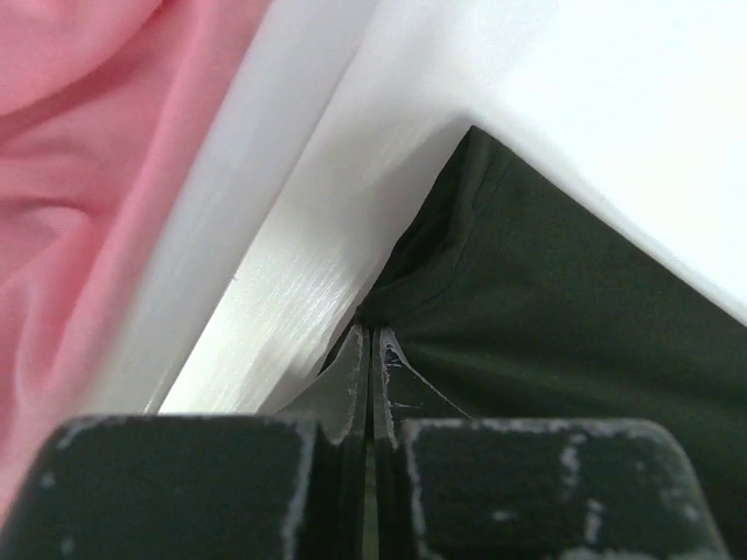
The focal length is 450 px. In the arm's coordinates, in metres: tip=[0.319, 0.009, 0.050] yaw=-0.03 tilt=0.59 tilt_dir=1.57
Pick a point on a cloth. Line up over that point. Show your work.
Cloth: pixel (525, 308)
Spot straight below the gripper: (367, 310)
Gap right in the picture ~ 0.061 m
Gap up in the picture ~ 0.002 m
Picture right, in the arm's axes = (cos(yaw), sin(yaw)) = (cos(-0.03), sin(-0.03)) = (1.000, -0.030)
Picture up, in the arm's axes = (-sin(yaw), cos(yaw)) = (0.030, 1.000)
Move = gap right * picture right + gap up * picture up = 0.061 * (1.000, -0.030) + 0.002 * (0.030, 1.000) = (0.061, 0.000) m
Goal = tip + move = (0.319, 0.009) + (0.061, 0.000) = (0.380, 0.009) m
Distance to move = sqrt(0.061**2 + 0.000**2) = 0.061 m
Lined up before the move (within 0.02 m)? 0.061 >= 0.02, so no
